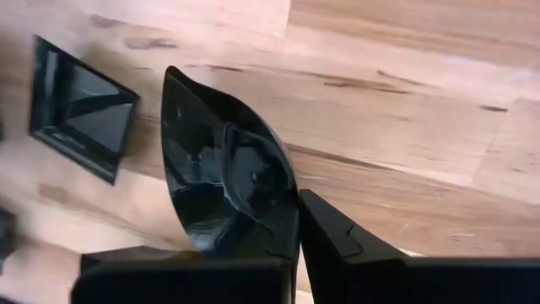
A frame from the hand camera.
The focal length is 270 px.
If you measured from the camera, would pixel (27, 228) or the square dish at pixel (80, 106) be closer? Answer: The square dish at pixel (80, 106)
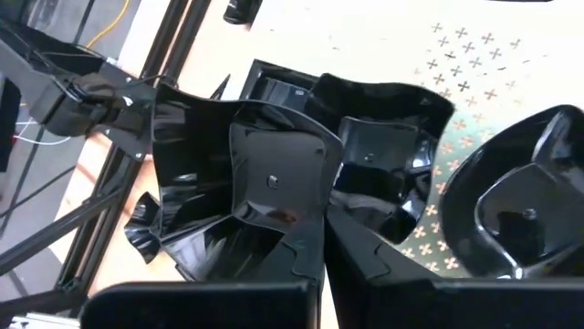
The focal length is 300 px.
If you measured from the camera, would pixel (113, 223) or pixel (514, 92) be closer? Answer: Pixel (514, 92)
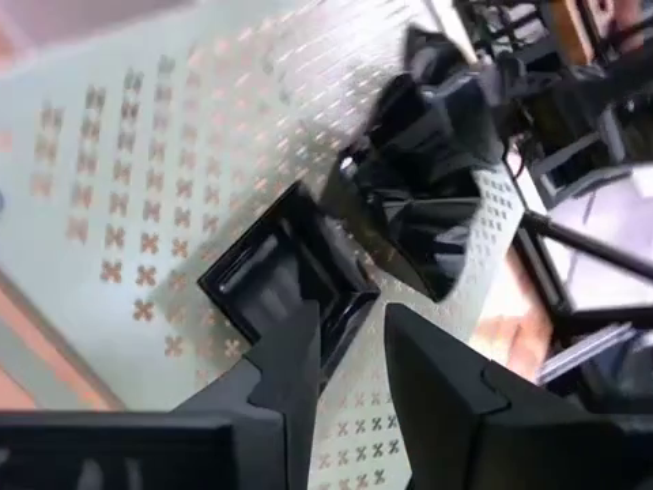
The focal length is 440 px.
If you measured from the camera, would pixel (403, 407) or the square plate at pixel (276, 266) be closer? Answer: Pixel (403, 407)
